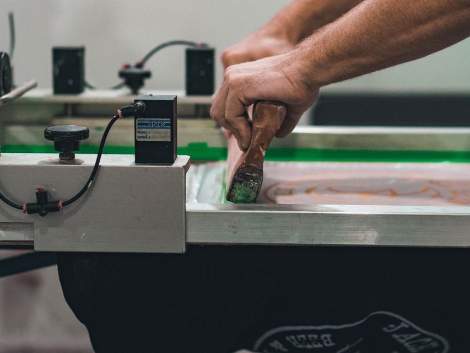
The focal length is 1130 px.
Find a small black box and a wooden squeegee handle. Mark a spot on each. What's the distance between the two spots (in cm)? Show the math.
Small black box: pixel (156, 130), depth ≈ 98.2 cm
Wooden squeegee handle: pixel (255, 153), depth ≈ 109.4 cm
Gap in the image plane ≈ 8.7 cm
Depth gap = 109.4 - 98.2 = 11.2 cm
Total distance = √(gap in the image plane² + depth gap²) = √(8.7² + 11.2²) = 14.2 cm
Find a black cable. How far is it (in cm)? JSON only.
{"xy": [95, 165], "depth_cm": 96.1}
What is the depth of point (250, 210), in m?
0.99
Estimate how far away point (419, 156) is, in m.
1.37
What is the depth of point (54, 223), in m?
0.98
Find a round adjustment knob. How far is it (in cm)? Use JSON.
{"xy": [66, 139], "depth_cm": 98.0}
